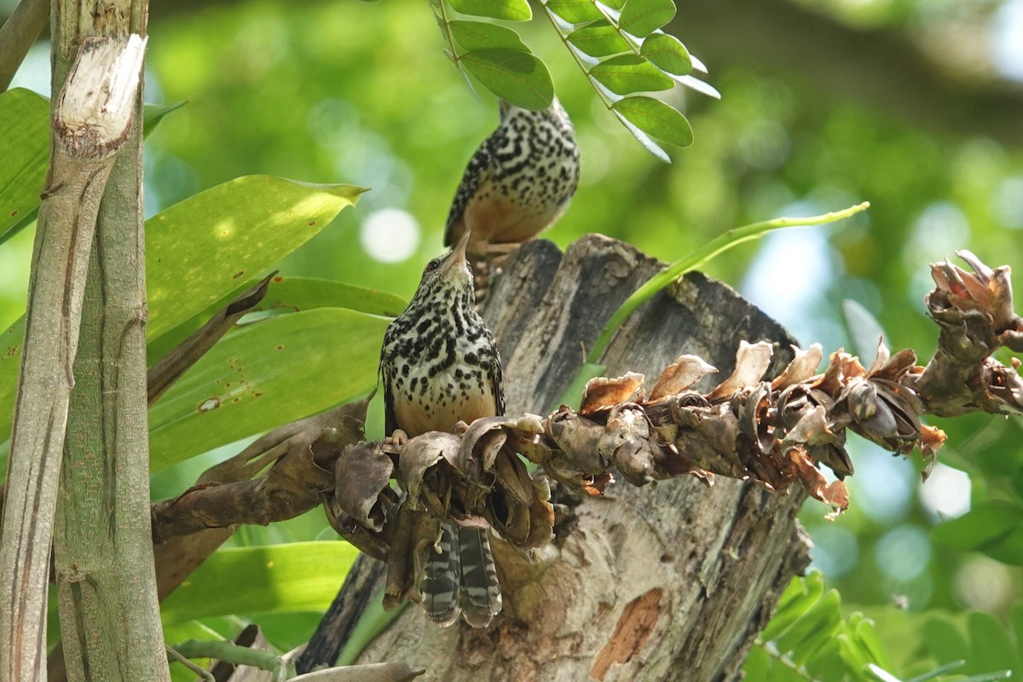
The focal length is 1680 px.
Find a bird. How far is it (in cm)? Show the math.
Location: (438, 400)
Opposite edges: (435, 259), (469, 624)
Apparent span = sqrt((469 - 435)^2 + (624 - 259)^2) = 367 px
True span ≈ 12.0 cm
Distance = focal length * true span / apparent span = 1680 * 12.0 / 367 = 54.9 cm
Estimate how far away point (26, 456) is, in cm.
32.6
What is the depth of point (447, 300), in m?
0.57
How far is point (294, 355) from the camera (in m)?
0.47
